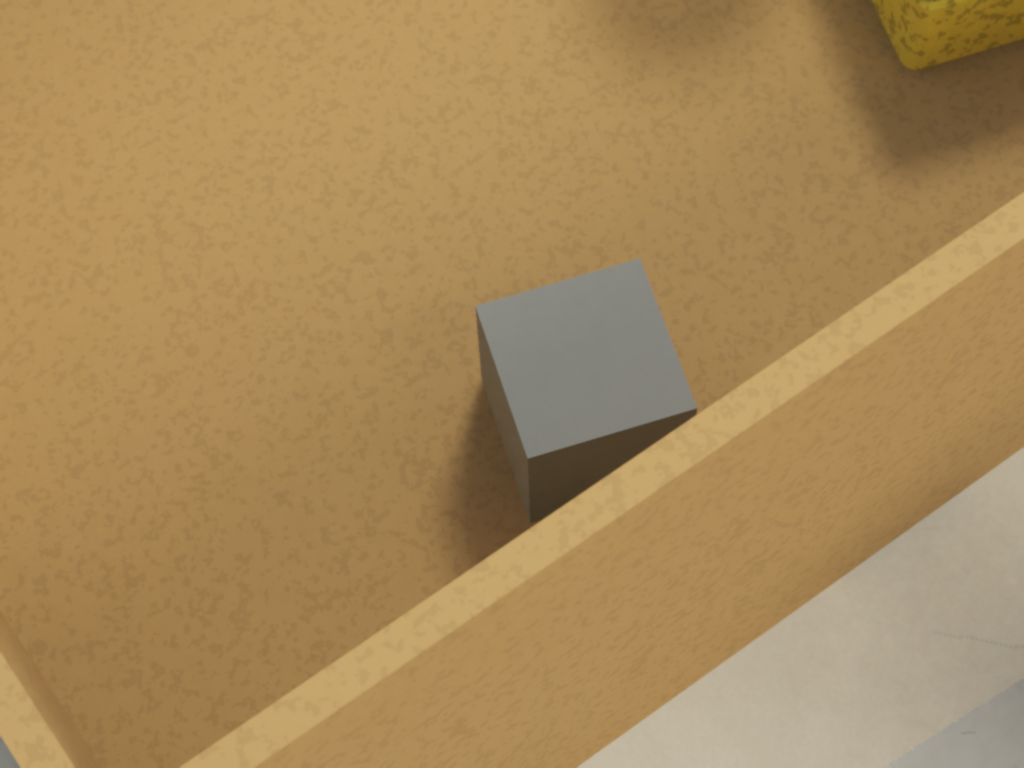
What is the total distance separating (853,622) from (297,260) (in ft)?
0.441

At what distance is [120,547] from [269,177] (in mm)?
86

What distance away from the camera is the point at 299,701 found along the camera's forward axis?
28.4 cm

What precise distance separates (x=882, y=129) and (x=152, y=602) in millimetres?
180

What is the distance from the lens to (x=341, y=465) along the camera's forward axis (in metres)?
0.425

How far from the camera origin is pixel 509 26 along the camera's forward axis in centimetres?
46.7

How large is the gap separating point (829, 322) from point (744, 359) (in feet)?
0.063

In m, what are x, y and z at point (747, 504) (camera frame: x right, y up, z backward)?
(0.036, -0.019, -0.331)

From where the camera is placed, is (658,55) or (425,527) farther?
(658,55)

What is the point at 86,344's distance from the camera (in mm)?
437

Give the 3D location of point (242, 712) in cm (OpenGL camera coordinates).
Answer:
(-5.1, -6.2, -40.4)

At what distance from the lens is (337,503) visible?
0.421 meters

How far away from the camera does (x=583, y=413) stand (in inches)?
15.46

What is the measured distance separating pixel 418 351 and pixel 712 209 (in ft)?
0.225

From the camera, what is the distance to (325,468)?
425 mm

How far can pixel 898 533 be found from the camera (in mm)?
417

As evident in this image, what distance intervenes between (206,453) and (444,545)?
0.169 ft

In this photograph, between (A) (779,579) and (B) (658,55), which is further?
(B) (658,55)

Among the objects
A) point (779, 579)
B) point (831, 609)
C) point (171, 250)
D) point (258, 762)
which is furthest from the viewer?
point (171, 250)

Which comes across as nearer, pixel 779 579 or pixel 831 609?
pixel 779 579

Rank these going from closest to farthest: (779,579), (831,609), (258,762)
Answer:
1. (258,762)
2. (779,579)
3. (831,609)

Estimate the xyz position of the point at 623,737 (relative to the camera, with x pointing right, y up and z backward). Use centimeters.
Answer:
(2.1, -6.6, -40.4)

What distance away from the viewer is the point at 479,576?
291 millimetres
